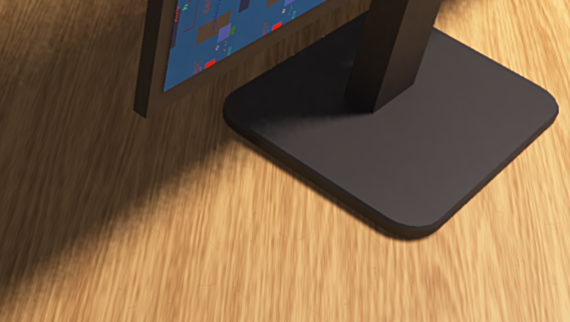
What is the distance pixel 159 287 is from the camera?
605 mm

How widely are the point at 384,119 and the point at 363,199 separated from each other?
88 mm

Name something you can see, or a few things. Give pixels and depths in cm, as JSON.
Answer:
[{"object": "monitor", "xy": [310, 102], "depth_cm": 74.8}]

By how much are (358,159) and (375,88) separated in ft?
0.19

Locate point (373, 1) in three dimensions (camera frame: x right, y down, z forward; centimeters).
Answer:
(5.8, -10.3, 71.1)

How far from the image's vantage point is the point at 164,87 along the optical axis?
481mm

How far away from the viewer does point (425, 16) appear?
73.6cm

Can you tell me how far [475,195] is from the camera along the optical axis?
719mm

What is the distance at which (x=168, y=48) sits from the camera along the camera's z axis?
1.534 feet

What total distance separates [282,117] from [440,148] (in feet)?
0.35

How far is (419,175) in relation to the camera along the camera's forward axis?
71.2 centimetres

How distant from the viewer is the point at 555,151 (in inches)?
30.66

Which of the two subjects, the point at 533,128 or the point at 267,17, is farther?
the point at 533,128

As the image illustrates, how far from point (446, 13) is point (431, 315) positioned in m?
0.34

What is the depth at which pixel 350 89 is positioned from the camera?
75.5 cm

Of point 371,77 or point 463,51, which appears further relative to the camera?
point 463,51

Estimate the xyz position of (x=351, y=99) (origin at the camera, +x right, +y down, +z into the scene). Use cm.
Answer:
(4.6, -4.2, 75.8)

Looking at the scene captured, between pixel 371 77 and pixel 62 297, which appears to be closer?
pixel 62 297
